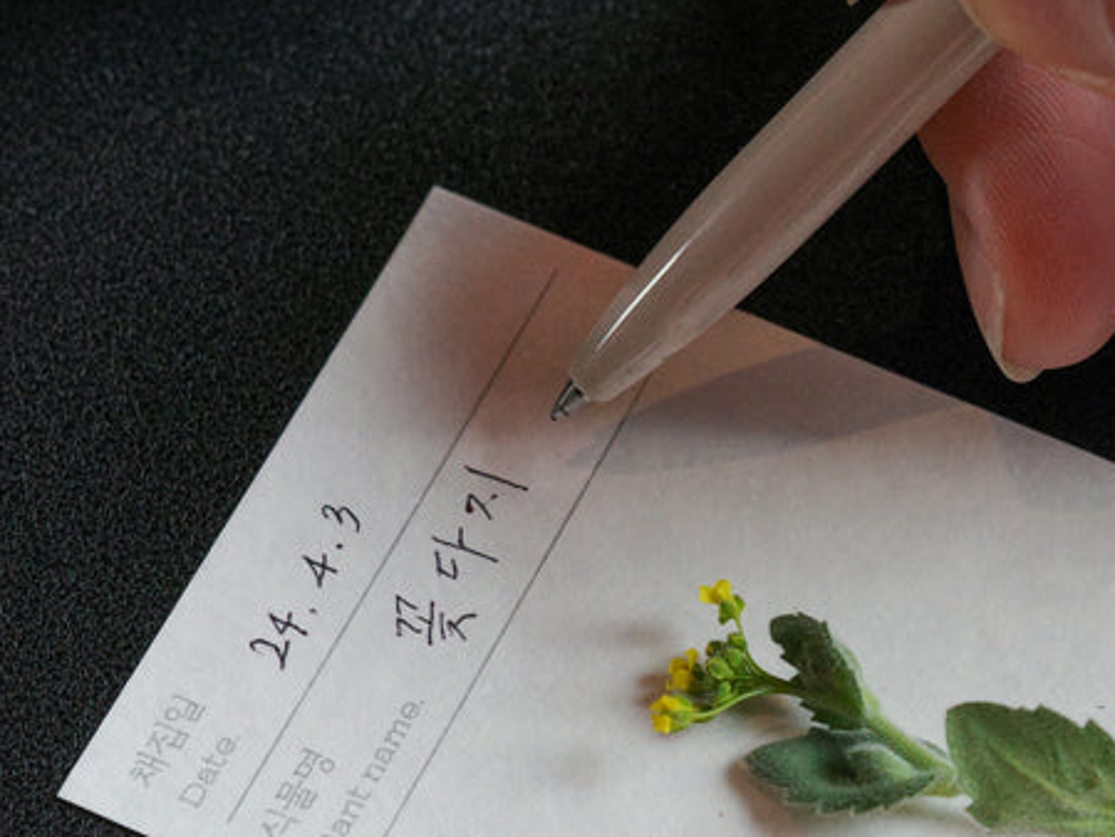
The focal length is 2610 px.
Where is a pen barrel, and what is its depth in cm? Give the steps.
Pixel: (786, 179)
Endpoints: (581, 390), (960, 3)
Size in pixels = sqrt((960 - 581)^2 + (390 - 3)^2) = 542 px
True size: about 3.4 cm
Distance from the camera = focal length * true size / size in pixels = 2610 * 3.4 / 542 = 16.4 cm
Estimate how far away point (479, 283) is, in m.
0.18
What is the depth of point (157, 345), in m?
0.18
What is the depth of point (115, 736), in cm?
17.0
